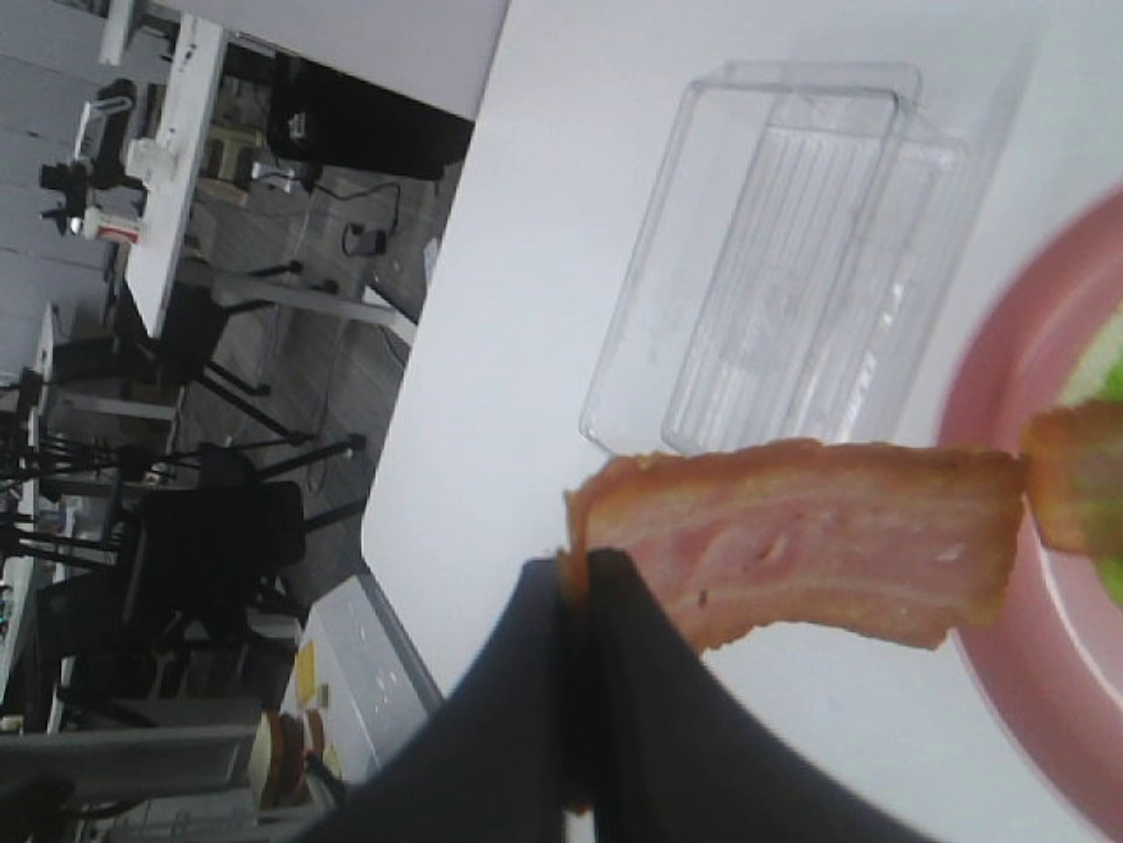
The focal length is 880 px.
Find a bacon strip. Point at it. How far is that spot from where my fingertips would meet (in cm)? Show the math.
Where the fingertips would meet: at (564, 618), depth ≈ 12.0 cm
Bacon strip: at (1071, 443), depth ≈ 26.5 cm
Ahead = object depth - fingertip depth = 26.5 - 12.0 = 14.5 cm
Right of the fingertips ≈ 15.2 cm
Down from the fingertips ≈ -1.5 cm
Total distance = √(ahead² + right² + down²) = √(14.5² + 15.2² + (-1.5)²) = 21.1 cm
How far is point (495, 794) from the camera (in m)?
0.066
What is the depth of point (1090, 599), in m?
0.278
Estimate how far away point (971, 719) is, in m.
0.310
